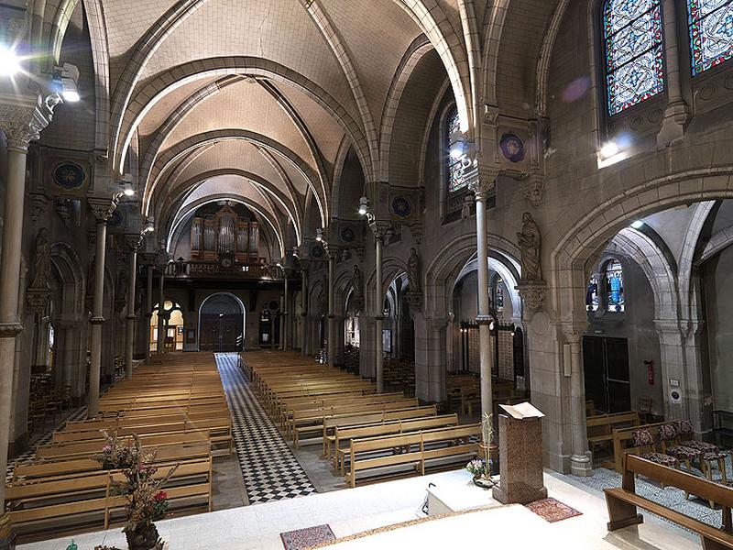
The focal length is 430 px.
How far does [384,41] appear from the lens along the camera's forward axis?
460 inches

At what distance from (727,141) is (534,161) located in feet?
10.8

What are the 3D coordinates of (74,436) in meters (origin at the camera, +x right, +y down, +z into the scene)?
(-5.29, 2.93, 7.82)

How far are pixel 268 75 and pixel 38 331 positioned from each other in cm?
1550

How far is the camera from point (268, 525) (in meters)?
5.80

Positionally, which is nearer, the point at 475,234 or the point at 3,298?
the point at 3,298

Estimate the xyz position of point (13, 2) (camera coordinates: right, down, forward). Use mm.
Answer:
(-4356, -3362, 5316)

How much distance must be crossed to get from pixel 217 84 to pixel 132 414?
37.7ft

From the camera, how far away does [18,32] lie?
5.38 meters

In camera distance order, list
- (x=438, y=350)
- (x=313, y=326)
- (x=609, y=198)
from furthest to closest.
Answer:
1. (x=313, y=326)
2. (x=438, y=350)
3. (x=609, y=198)

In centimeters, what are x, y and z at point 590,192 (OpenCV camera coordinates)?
(390, -143, 751)

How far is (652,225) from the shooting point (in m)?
10.5

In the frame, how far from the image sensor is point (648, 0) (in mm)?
7090

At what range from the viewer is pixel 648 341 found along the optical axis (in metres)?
12.3

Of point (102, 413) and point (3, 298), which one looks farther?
point (102, 413)

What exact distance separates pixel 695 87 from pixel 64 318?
16.7m

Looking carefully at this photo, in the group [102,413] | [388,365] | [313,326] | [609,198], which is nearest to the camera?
[609,198]

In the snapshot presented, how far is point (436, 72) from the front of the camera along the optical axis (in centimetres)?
1235

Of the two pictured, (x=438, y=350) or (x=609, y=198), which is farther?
(x=438, y=350)

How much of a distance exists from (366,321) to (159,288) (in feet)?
48.7

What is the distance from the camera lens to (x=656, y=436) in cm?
881

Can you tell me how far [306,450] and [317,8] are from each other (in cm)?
1086

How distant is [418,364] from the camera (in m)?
13.6
